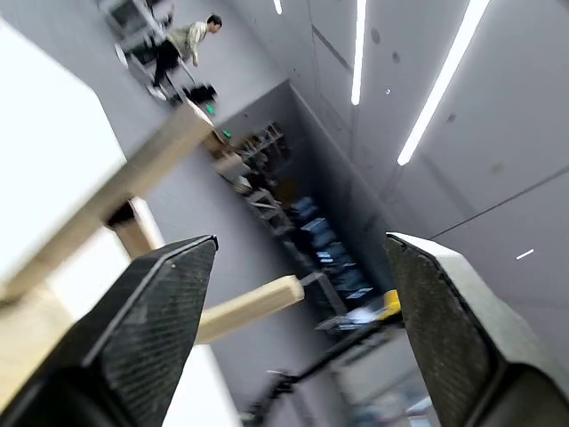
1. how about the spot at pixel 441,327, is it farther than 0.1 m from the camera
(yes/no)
no
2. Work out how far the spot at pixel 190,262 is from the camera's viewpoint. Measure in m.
The z-distance from the camera to the spot at pixel 190,262 is 0.081 m.
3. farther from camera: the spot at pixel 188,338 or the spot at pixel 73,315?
Of the pair the spot at pixel 188,338 and the spot at pixel 73,315, the one farther out is the spot at pixel 73,315.
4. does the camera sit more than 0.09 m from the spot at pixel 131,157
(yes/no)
yes
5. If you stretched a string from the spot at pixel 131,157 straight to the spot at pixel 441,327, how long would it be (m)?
From the spot at pixel 131,157 to the spot at pixel 441,327 it is 0.207 m.
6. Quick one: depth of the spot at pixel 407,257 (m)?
In this image, the depth of the spot at pixel 407,257 is roughly 0.082 m.
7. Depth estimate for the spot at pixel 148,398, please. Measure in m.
The spot at pixel 148,398 has a depth from the camera of 0.062 m.
